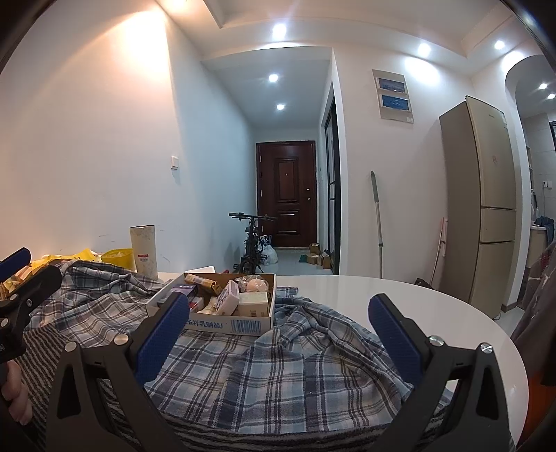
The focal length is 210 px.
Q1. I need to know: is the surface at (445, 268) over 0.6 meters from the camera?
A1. yep

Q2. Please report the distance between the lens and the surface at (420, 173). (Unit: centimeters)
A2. That's 140.5 centimeters.

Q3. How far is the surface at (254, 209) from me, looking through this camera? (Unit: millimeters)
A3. I'd say 4171 millimeters.

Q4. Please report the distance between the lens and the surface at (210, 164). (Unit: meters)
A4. 2.039 meters or so.

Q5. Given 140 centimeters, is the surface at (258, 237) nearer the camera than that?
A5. nope

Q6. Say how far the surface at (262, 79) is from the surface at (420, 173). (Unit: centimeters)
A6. Approximately 200.7 centimeters.

